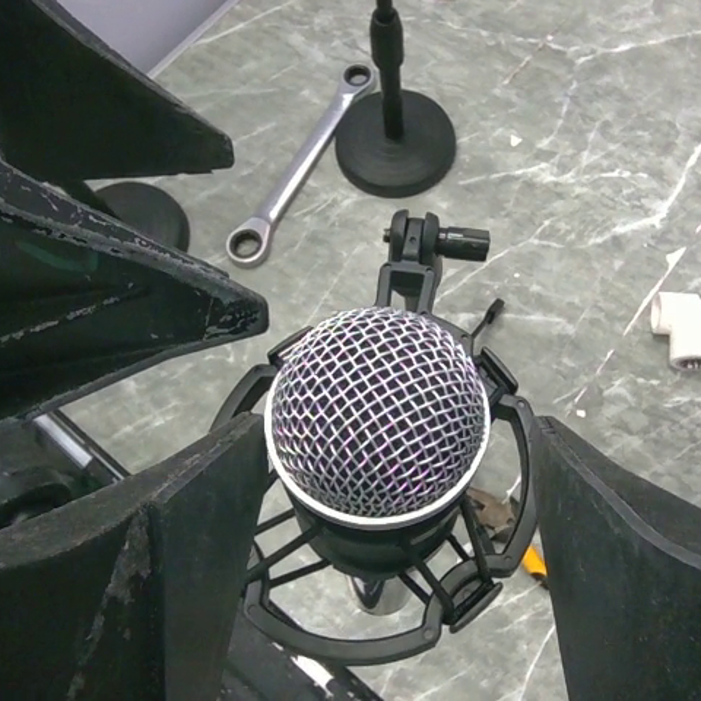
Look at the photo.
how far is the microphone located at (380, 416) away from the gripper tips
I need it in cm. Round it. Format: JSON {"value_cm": 2}
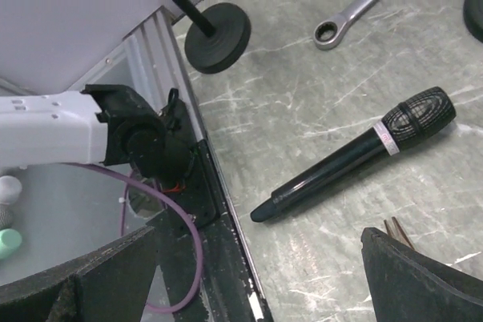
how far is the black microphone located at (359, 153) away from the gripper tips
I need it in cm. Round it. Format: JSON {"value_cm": 23}
